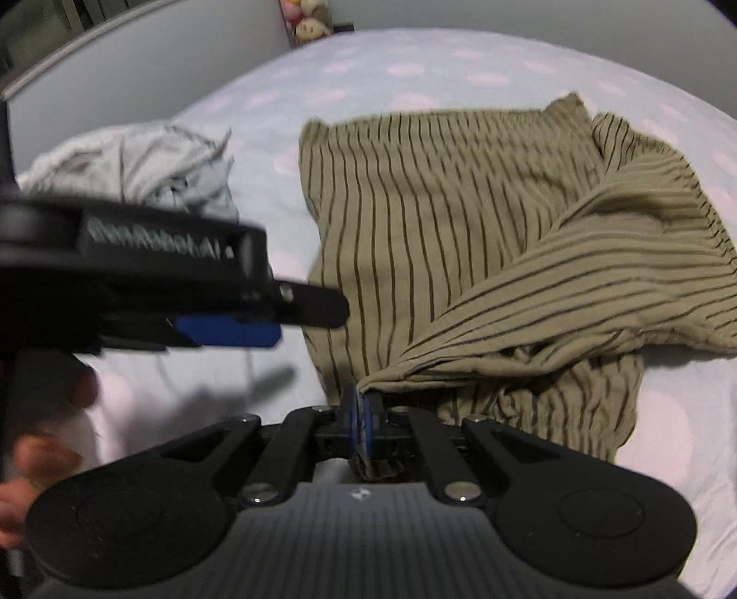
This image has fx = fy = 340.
what is distance of pixel (402, 202) to the camera
(Unit: millimeters) Answer in JSON.
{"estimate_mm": 249}
Check whether the distance from the camera to the bed at (265, 207) exceeds 800 mm. Answer in JSON.
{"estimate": false}
Please verify whether the lens is less than 400 mm from pixel (412, 334). Answer in JSON.
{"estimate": true}
How far from the camera would you say pixel (564, 188) is in millimeters? Answer in JSON.
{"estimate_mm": 240}
